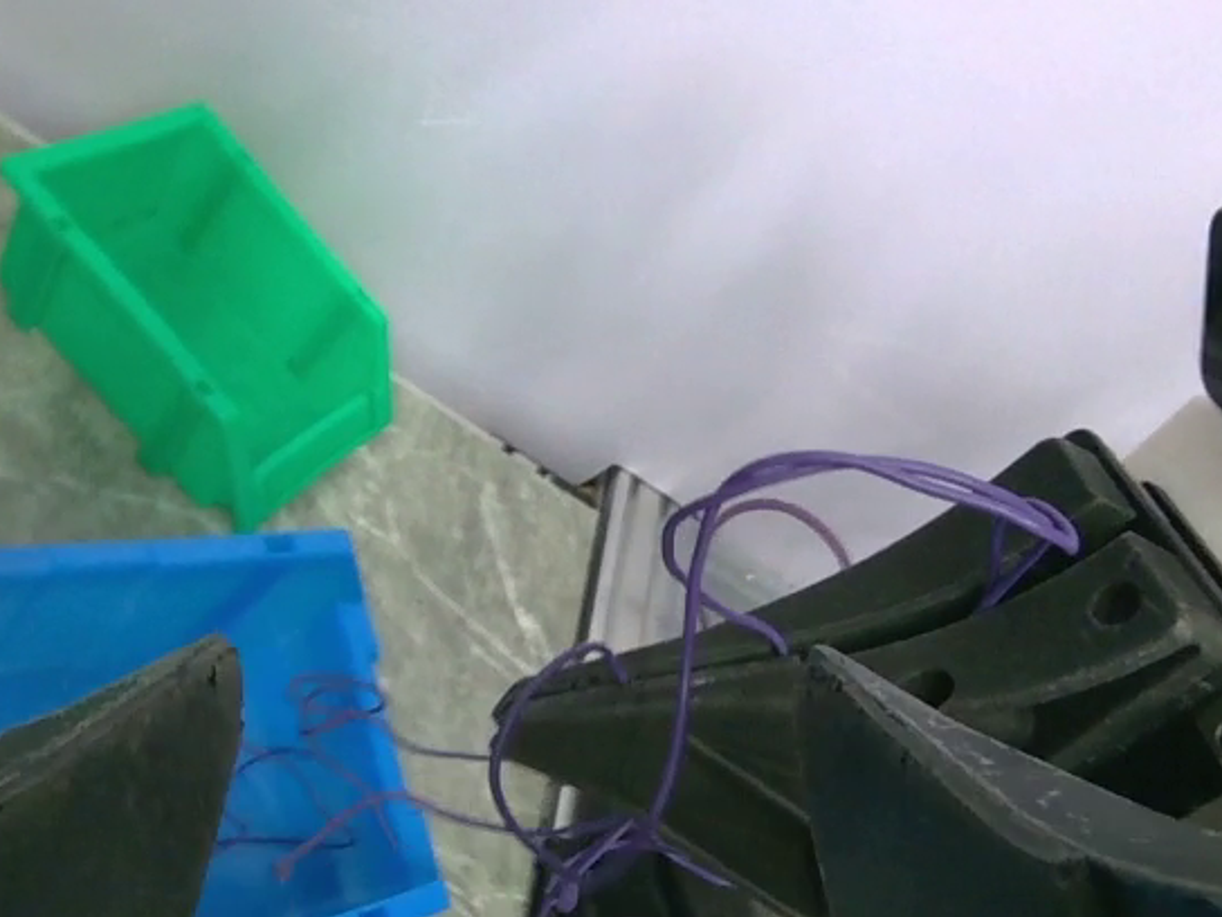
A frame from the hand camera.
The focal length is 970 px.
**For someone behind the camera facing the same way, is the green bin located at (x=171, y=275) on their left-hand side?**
Yes.

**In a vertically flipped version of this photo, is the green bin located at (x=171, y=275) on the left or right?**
Left.

